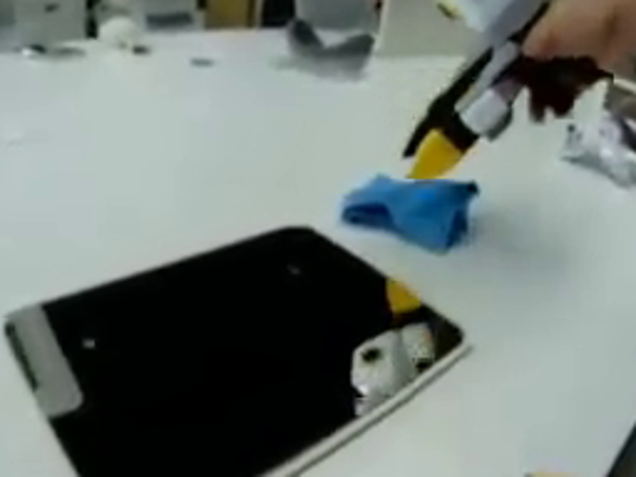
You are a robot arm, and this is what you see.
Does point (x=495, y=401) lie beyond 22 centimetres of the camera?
yep
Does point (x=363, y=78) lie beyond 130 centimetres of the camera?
nope
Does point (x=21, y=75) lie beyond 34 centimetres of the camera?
yep
